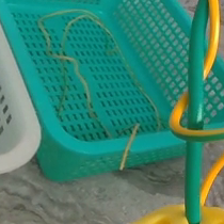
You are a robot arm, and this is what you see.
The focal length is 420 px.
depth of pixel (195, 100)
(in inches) approximately 3.5 inches
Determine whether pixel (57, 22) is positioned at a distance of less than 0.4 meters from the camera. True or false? false
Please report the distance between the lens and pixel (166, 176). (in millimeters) approximately 498 millimeters
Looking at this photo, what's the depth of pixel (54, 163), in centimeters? approximately 40.1 centimeters
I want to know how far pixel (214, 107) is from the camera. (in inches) approximately 20.2 inches
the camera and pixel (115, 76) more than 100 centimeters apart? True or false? false
